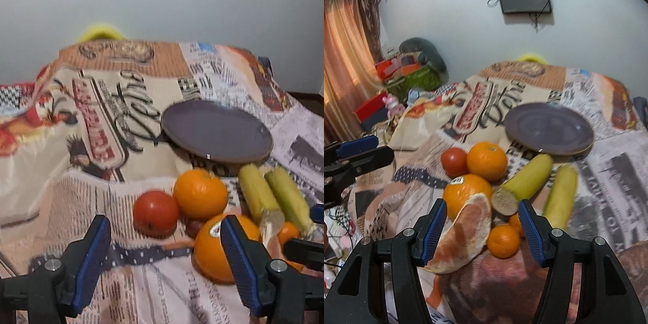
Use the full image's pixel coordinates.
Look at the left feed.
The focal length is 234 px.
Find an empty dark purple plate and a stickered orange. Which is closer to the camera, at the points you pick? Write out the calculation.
Empty dark purple plate: at (216, 137), depth ≈ 38.7 cm
Stickered orange: at (212, 251), depth ≈ 19.1 cm
Depths: 19.1 < 38.7
Closer to the camera: stickered orange
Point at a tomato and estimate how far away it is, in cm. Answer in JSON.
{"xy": [156, 213], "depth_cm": 22.8}
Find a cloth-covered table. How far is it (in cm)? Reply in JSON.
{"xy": [13, 181], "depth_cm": 26.3}
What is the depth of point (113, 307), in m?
0.172
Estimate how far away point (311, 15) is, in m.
1.373
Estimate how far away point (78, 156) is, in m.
0.299
